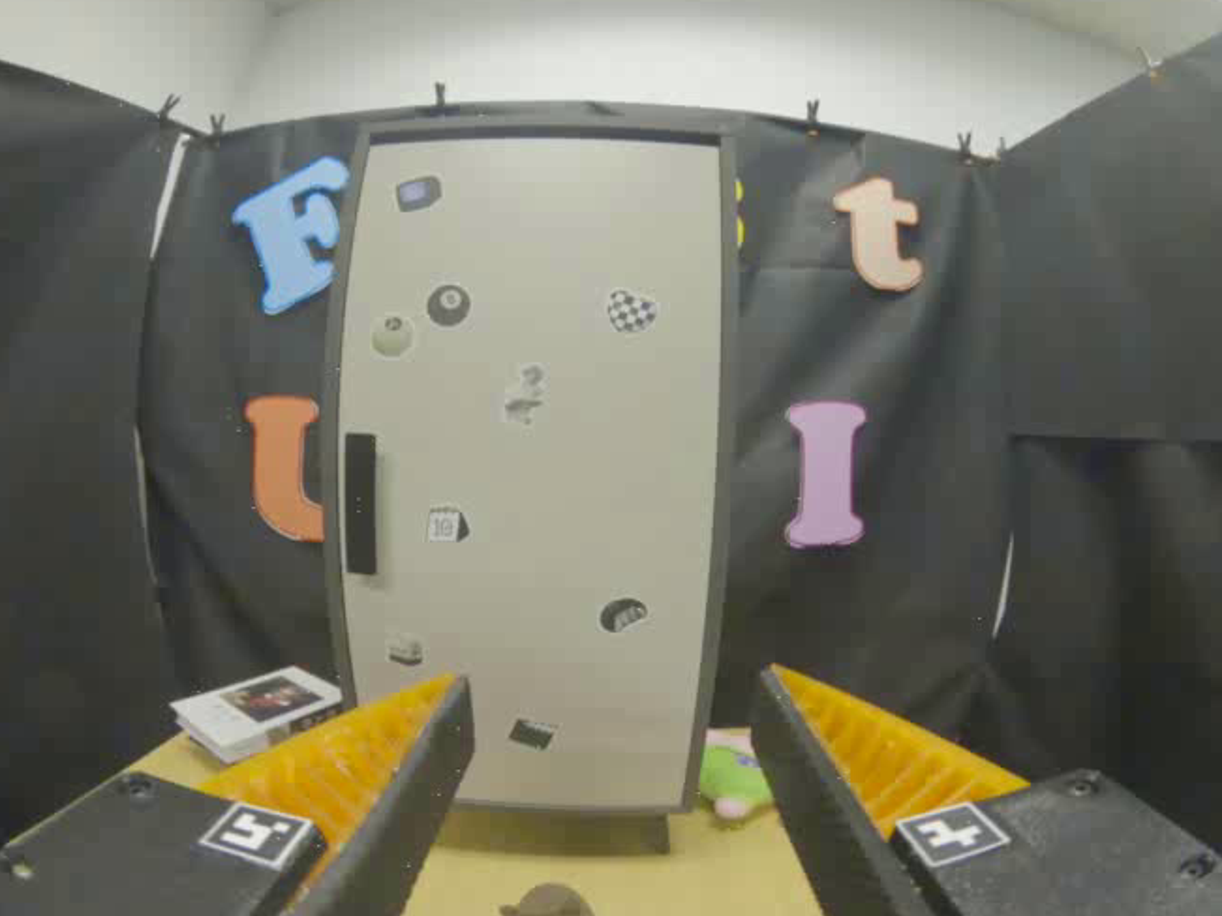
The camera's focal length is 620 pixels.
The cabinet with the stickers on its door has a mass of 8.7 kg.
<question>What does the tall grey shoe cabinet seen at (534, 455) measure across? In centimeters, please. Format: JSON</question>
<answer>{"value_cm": 41.9}</answer>
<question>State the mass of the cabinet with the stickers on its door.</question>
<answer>8.7 kg</answer>
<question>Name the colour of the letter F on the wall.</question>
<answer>Light blue</answer>
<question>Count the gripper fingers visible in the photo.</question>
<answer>Two fingers</answer>
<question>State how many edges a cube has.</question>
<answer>Twelve edges</answer>
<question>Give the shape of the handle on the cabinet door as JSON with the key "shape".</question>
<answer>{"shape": "rectangle"}</answer>
